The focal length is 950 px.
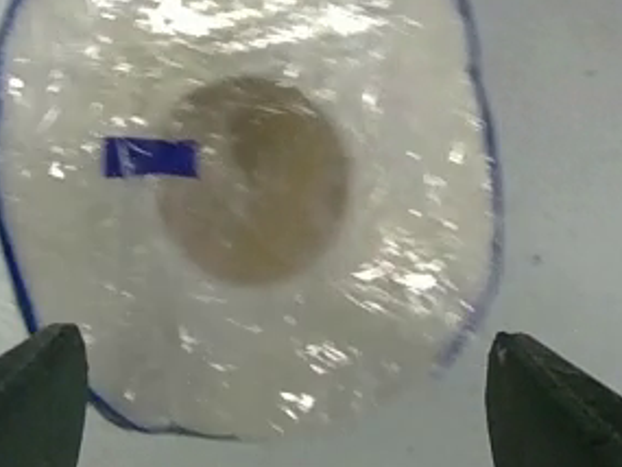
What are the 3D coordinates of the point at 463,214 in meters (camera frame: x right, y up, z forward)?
(0.031, 0.004, 0.193)

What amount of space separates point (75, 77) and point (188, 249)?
0.125 feet

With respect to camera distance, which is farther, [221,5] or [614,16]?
[614,16]

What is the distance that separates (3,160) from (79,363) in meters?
0.050

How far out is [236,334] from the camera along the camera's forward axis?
185 millimetres

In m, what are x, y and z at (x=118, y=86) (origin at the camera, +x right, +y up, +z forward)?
(-0.035, 0.027, 0.173)

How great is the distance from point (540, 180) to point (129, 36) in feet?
0.597

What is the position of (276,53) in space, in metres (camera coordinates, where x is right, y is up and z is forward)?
(-0.007, 0.034, 0.179)

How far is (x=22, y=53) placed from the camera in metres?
0.169

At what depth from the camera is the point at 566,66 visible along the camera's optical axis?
1.025 ft

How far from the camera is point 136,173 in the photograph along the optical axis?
17.7cm

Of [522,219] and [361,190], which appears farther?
[522,219]

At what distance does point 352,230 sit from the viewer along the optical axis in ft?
0.615

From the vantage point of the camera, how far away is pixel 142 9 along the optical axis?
172mm

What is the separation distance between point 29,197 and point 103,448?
0.148 meters

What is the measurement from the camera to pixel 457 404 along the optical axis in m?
0.323

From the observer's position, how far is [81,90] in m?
0.172

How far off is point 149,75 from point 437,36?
0.186 feet

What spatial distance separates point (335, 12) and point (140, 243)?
57 mm

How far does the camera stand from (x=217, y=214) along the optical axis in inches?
7.13

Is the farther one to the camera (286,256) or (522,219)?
(522,219)
